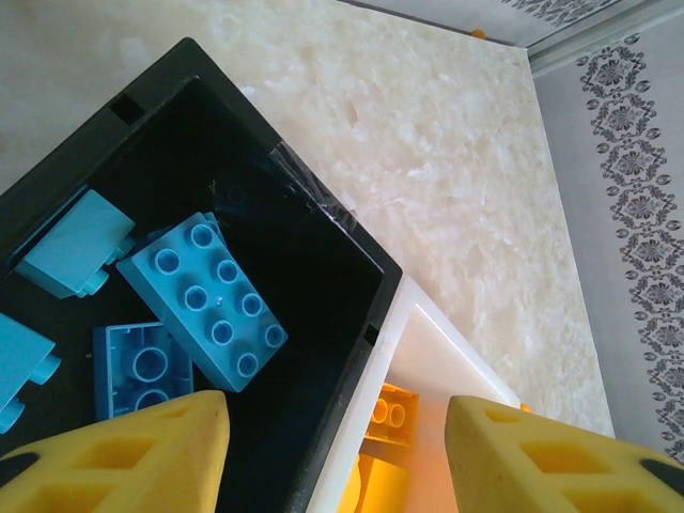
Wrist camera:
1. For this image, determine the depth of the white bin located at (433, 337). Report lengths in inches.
7.8 inches
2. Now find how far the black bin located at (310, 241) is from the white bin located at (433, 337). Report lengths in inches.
3.0 inches
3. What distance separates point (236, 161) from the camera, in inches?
6.1 inches
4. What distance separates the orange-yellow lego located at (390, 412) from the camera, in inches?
9.6 inches
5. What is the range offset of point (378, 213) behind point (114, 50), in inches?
4.3 inches
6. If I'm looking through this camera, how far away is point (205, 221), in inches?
6.5 inches
